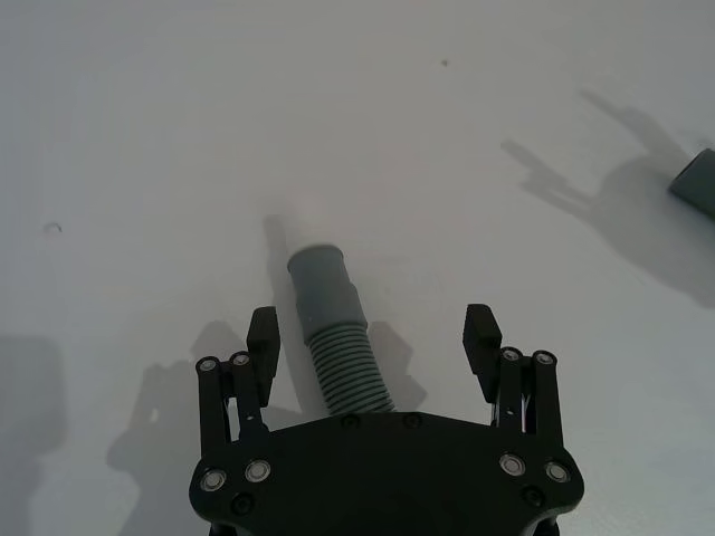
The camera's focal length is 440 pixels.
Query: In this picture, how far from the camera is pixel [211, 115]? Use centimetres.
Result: It's roughly 22.3 cm from the lens.
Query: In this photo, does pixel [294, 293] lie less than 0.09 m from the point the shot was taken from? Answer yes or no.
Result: no
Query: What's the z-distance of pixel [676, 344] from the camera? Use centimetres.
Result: About 22.6 cm.
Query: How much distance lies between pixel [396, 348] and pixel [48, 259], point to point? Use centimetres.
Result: Looks like 14.3 cm.
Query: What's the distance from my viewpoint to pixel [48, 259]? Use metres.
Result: 0.170 m.
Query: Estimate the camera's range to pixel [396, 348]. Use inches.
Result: Its depth is about 7.4 in.
